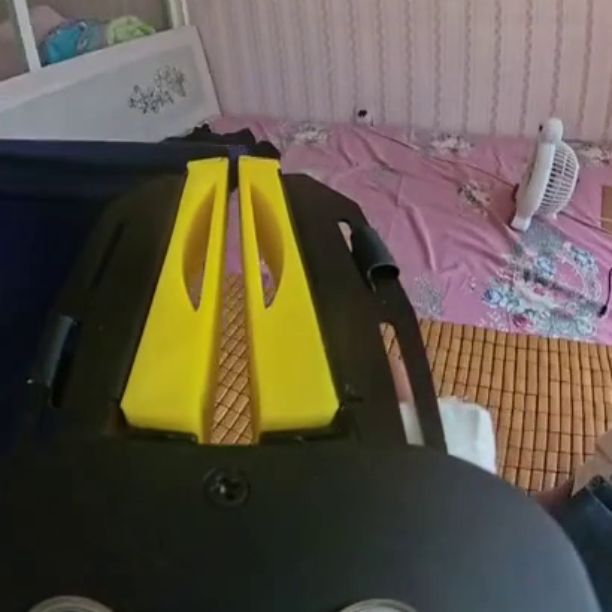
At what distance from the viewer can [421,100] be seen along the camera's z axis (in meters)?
1.512

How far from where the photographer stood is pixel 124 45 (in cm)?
125.7

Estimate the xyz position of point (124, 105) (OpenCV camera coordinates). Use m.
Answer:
(-0.681, -0.726, 1.329)

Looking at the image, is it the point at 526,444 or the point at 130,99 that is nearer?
the point at 526,444

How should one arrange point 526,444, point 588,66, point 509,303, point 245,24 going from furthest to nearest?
1. point 245,24
2. point 588,66
3. point 509,303
4. point 526,444

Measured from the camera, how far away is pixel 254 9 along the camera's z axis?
144.3 cm

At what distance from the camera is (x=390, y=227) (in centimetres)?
111.9

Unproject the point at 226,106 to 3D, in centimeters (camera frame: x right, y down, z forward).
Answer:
(-37.4, -94.0, 180.7)

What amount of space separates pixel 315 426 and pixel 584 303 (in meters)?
1.000

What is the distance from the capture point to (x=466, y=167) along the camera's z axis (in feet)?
4.291

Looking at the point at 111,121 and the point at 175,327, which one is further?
the point at 111,121

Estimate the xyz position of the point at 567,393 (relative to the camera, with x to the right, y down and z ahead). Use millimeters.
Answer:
(477, 191, 717)

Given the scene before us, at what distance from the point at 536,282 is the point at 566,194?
0.295 metres

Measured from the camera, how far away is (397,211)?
116.7 cm

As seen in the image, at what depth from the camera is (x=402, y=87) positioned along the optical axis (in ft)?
4.928

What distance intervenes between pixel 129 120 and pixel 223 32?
0.642 metres

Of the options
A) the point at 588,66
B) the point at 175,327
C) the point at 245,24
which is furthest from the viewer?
the point at 245,24

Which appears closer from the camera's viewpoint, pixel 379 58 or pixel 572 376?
pixel 572 376

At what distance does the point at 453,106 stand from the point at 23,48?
1.618 meters

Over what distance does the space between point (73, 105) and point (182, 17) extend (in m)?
0.789

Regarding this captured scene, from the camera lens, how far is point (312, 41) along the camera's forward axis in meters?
1.479

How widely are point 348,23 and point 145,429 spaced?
1734 mm

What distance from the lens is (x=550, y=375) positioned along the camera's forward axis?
0.751m
